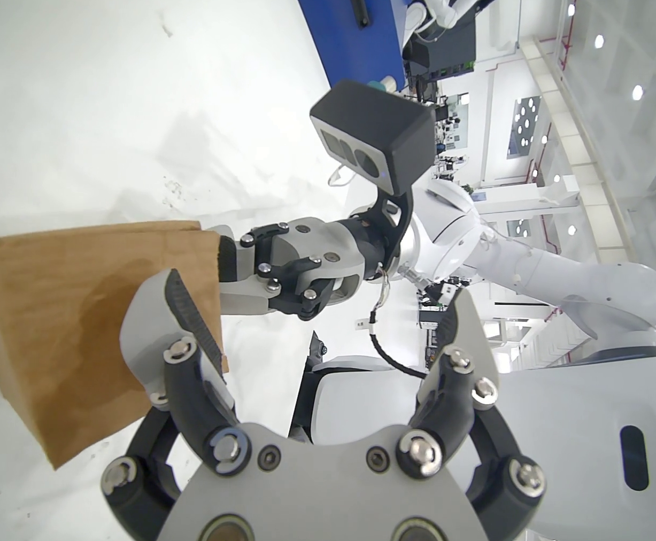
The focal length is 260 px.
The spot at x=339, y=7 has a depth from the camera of 42.4 cm.
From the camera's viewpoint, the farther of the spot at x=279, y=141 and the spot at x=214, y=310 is the spot at x=279, y=141.
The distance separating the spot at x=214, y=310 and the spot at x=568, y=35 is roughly 891.3 cm.
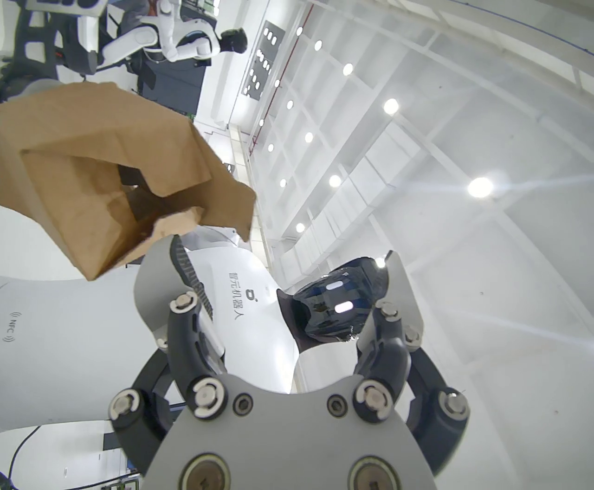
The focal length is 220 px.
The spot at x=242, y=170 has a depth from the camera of 857.4 cm.
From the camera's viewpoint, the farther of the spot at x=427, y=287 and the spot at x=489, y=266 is the spot at x=427, y=287.
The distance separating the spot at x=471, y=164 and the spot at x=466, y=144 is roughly 38.4 cm.
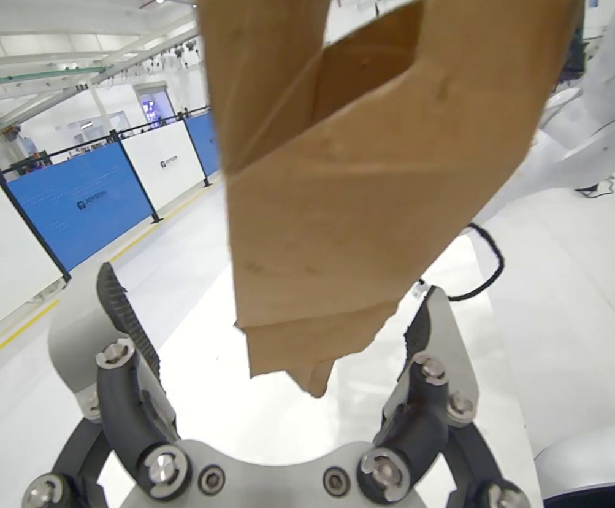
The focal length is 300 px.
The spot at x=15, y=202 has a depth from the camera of 218.2 cm.
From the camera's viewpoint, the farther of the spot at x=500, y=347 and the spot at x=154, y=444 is the spot at x=500, y=347.
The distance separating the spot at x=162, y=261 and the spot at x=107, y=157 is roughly 145.4 cm.
